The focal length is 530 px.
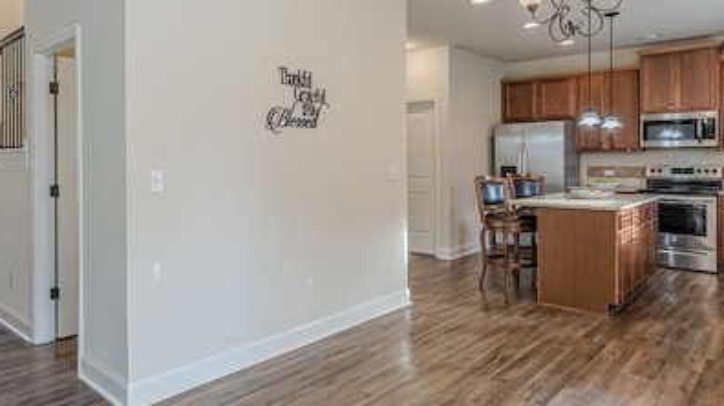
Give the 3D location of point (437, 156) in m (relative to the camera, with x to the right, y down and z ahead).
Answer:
(0.97, -0.63, 7.02)

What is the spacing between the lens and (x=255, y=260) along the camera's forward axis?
3513mm

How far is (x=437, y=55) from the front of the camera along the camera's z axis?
6.91m

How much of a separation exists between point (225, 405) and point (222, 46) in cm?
210

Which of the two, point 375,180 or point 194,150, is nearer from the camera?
point 194,150

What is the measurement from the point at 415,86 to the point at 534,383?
466 cm

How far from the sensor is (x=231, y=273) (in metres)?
3.35

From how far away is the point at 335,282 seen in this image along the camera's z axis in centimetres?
419

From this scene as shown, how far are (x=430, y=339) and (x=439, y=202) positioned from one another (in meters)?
3.21

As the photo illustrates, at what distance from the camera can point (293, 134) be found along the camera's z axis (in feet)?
12.2

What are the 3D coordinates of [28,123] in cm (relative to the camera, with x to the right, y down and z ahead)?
(-241, -57, 356)

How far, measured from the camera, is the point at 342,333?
414 cm

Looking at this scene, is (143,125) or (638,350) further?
(638,350)

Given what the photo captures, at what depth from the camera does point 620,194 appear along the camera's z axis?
6253 millimetres

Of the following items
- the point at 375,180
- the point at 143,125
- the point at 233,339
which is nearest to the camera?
the point at 143,125

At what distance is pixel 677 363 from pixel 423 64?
4.58 m

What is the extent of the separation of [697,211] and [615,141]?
1.37 metres

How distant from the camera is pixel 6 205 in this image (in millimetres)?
4046

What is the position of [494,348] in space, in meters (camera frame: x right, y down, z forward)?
(0.91, 1.00, 3.88)

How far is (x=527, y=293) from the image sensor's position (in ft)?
17.6

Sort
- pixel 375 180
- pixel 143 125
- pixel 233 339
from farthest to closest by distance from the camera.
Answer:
pixel 375 180 > pixel 233 339 > pixel 143 125

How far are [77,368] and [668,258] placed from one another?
20.9 ft
